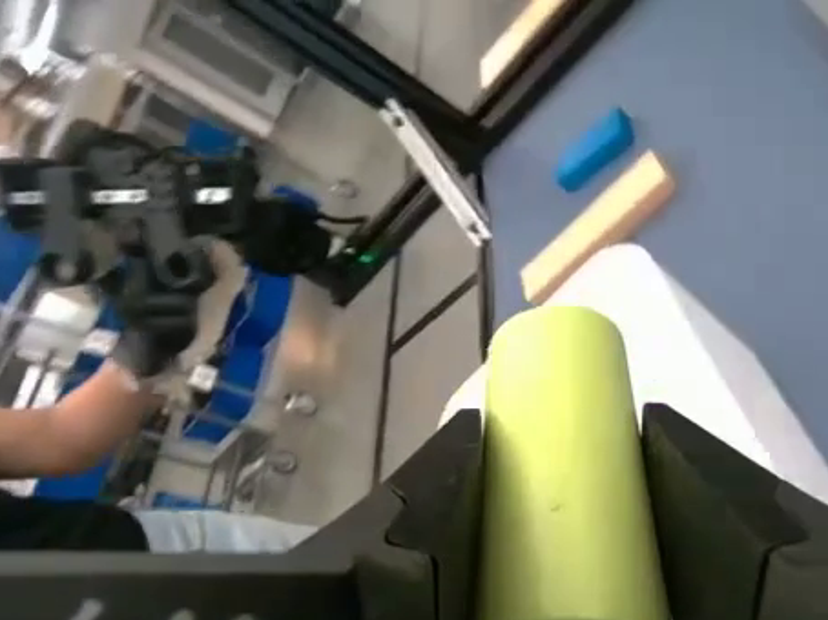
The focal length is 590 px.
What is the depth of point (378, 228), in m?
0.667
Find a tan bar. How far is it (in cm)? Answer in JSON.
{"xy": [597, 223], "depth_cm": 36.9}
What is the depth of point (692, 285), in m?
0.307
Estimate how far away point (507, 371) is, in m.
0.104
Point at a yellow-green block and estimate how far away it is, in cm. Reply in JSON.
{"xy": [568, 478], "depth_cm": 8.5}
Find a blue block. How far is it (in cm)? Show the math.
Pixel: (597, 148)
Endpoints: (557, 183), (630, 120)
Apparent size = sqrt((630 - 557)^2 + (183 - 120)^2) = 96 px
Actual size ≈ 6.5 cm
Distance from the camera = focal length * actual size / apparent size = 590 * 6.5 / 96 = 39.9 cm
